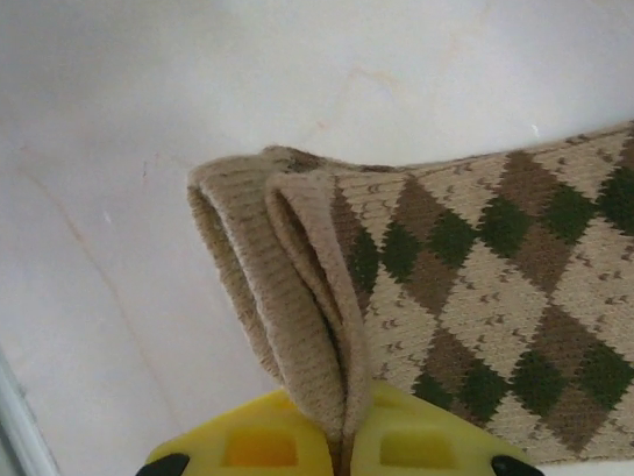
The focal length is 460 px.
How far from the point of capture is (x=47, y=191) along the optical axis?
0.17 metres

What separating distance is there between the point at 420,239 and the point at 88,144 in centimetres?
12.2

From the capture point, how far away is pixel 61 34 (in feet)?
0.55

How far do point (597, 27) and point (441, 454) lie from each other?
0.360 feet

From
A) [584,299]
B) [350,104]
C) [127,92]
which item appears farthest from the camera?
[127,92]

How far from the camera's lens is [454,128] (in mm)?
123

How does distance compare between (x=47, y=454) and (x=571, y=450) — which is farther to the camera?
(x=47, y=454)

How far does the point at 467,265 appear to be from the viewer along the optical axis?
11.5cm

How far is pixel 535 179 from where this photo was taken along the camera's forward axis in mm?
111

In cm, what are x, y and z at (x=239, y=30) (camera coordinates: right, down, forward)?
(-2.5, -6.5, 14.5)

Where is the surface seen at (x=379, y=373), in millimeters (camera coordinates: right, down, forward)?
(16, 35, 119)

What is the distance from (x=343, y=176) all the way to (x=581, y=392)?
8.0cm

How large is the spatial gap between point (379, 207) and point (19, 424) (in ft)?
0.51

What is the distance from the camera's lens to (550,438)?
4.28 inches

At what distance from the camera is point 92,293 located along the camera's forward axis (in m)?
0.16

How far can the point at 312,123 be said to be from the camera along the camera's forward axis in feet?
0.45

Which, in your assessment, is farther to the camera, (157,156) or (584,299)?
(157,156)

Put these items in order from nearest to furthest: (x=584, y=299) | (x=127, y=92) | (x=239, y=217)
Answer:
(x=239, y=217), (x=584, y=299), (x=127, y=92)

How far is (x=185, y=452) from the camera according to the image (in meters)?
0.07

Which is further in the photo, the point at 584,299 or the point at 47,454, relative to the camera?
the point at 47,454

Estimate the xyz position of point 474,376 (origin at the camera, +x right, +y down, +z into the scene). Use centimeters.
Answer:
(4.0, 3.5, 11.3)

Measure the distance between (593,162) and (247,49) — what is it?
0.342 ft
